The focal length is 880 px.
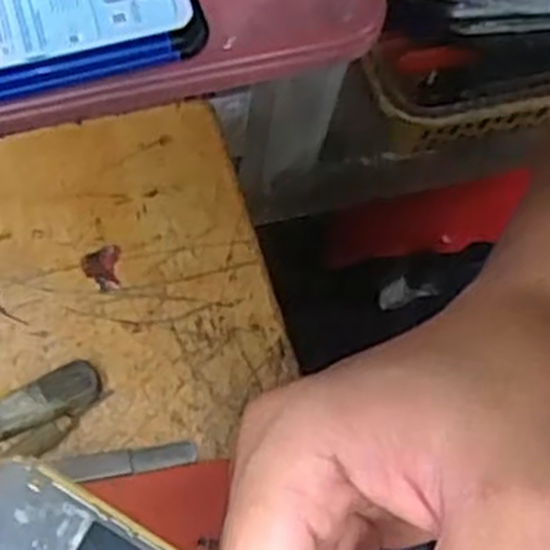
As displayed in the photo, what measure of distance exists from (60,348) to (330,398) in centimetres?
16.5

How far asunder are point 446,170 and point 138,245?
0.315m

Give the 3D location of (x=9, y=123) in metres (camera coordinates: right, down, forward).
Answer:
(-0.131, -0.074, 0.426)

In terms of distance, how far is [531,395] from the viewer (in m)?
0.205

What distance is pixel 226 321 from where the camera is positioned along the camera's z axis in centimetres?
35.3

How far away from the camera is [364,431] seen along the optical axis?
20.0cm

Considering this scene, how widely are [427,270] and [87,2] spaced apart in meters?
0.515

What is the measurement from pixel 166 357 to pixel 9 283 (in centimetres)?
7.2

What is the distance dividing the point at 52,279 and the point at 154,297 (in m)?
0.043

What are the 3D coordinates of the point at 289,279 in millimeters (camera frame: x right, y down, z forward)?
(12, 6, 904)

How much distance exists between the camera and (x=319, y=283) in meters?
0.906

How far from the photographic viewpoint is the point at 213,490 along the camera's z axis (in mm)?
316

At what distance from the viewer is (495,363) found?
0.696 ft

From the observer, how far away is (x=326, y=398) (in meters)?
0.204

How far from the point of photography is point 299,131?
0.546m

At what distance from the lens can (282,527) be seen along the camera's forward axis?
191mm

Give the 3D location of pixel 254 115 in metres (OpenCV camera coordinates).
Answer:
(-0.013, -0.089, 0.510)
